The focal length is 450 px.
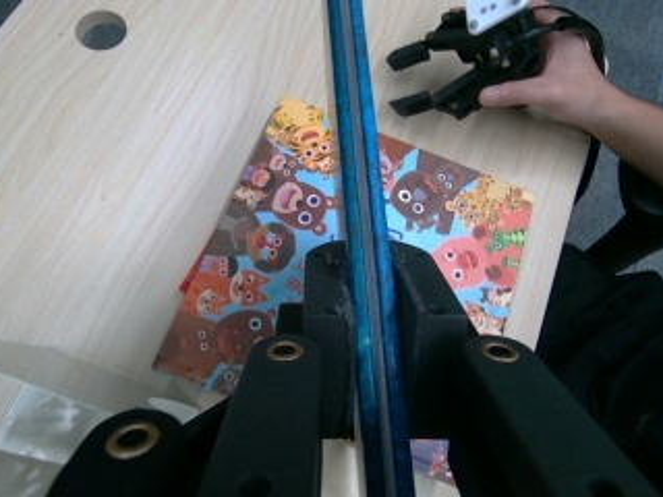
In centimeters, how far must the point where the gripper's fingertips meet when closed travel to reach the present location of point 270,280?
26.3

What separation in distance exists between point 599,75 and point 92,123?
46.8 cm

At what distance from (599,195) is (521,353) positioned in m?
1.385

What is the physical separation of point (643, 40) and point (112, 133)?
1646 mm

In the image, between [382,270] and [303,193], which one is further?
[303,193]

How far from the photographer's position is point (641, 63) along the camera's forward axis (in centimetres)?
139.1

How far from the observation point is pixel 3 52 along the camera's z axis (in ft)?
1.417

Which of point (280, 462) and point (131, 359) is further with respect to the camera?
point (131, 359)

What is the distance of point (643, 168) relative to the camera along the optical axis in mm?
453

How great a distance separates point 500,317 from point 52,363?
0.342 metres

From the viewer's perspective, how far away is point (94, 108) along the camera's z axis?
0.427 m

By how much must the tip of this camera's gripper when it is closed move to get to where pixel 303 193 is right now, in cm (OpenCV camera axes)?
(-3.3, -5.6, 28.2)

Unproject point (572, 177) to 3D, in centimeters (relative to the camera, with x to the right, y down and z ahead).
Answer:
(25.4, -7.5, 47.5)

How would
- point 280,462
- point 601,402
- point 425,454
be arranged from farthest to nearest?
point 601,402 > point 425,454 > point 280,462

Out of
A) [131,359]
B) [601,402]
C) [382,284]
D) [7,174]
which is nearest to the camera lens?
[382,284]

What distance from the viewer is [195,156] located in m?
0.427

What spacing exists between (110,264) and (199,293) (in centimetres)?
9.5

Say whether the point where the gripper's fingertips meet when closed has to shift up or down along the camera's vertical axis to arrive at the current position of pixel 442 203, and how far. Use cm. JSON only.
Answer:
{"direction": "up", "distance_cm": 4.8}

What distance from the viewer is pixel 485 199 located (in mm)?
416

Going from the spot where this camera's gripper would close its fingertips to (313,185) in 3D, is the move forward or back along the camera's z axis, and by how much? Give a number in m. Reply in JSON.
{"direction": "forward", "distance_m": 0.285}

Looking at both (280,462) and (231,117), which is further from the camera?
(231,117)

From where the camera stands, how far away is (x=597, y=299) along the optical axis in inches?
20.63

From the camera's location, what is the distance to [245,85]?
1.495 ft

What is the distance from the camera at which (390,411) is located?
8.0cm

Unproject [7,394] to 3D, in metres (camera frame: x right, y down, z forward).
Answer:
(-0.256, 0.115, 0.348)

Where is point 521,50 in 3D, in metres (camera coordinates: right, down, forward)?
(0.159, -0.166, 0.378)

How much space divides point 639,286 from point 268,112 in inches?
18.25
